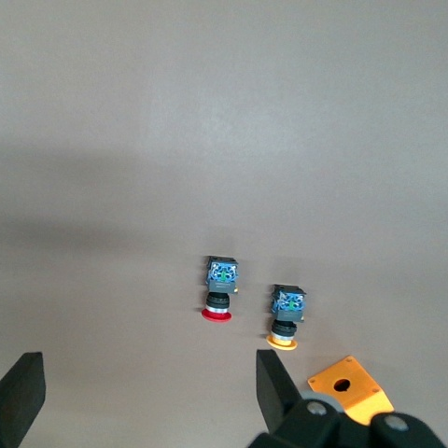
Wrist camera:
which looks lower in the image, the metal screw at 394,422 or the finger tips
the metal screw at 394,422
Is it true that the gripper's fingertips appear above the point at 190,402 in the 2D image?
yes
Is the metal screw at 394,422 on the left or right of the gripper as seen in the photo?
right
